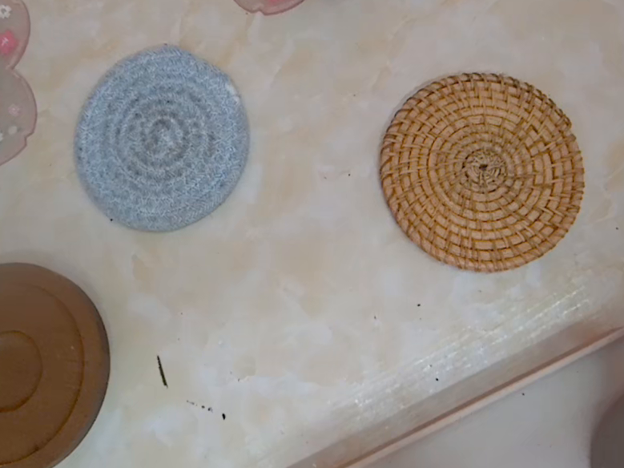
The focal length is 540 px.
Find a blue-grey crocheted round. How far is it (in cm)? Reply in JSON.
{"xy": [163, 137], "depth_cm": 31.5}
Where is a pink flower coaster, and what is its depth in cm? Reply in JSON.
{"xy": [0, 125], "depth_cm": 33.4}
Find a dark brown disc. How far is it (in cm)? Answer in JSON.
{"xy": [6, 373], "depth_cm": 29.1}
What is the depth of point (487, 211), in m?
0.29
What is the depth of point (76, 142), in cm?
32.1
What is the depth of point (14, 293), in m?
0.30
